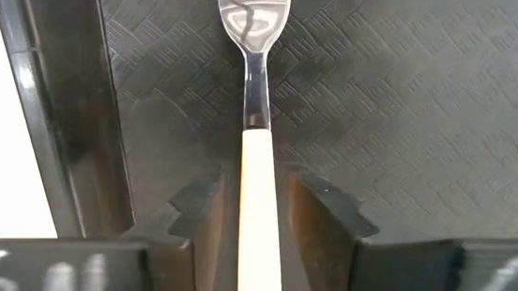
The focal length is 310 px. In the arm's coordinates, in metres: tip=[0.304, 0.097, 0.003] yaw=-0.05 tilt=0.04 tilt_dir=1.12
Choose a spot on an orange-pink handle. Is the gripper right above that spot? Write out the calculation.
Orange-pink handle: pixel (256, 197)
Spot straight below the gripper: (258, 177)
Gap right in the picture ≈ -0.002 m
Gap up in the picture ≈ -0.001 m
Picture right, in the arm's axes = (cos(yaw), sin(yaw)) = (cos(-0.05), sin(-0.05)) = (0.999, -0.050)
Picture up, in the arm's axes = (-sin(yaw), cos(yaw)) = (0.050, 0.999)
Move = gap right * picture right + gap up * picture up = -0.002 * (0.999, -0.050) + (-0.001) * (0.050, 0.999) = (-0.002, -0.001) m
Target = tip + move = (0.304, 0.097) + (-0.002, -0.001) = (0.302, 0.096) m
Length of the move = sqrt((-0.002)^2 + (-0.001)^2) = 0.002 m
Lined up (within 0.02 m)? 0.002 < 0.02, so yes
